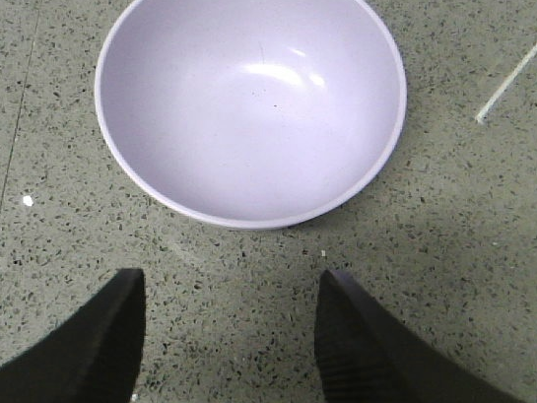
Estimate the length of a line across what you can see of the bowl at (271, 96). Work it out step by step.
Physical span ≈ 13.1 cm
Edge pixels: (95, 96), (405, 96)
Span in the image = 405 − 95 = 310 px
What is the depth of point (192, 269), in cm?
24.0
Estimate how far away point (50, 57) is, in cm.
28.6
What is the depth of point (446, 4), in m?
0.300
